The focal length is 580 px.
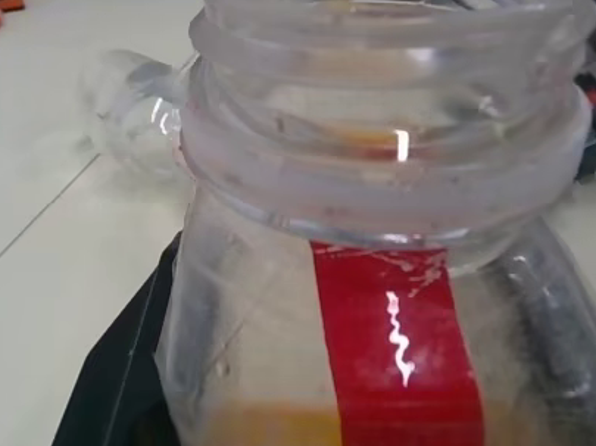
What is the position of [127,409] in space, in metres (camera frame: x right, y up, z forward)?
(-0.017, -0.019, 0.060)

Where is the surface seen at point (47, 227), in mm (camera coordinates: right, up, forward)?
(-143, -2, 331)

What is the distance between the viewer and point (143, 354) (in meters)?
0.067

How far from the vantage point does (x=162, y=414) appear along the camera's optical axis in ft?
0.207

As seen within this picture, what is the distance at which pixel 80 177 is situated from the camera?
1.217 feet

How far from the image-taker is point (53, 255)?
0.312 m

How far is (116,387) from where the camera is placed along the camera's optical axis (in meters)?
0.062

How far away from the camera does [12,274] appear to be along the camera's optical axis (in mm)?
300

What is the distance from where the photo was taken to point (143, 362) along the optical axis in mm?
66

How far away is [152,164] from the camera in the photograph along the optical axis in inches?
12.97

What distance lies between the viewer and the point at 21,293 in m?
0.289
